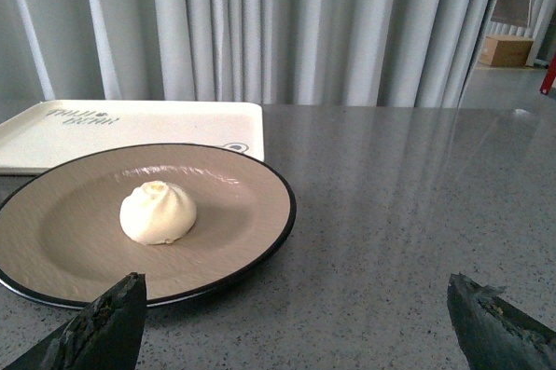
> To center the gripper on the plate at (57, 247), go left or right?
left
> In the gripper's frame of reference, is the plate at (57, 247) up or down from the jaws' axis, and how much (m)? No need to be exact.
0.09 down
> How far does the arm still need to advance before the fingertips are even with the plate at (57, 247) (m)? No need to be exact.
0.14
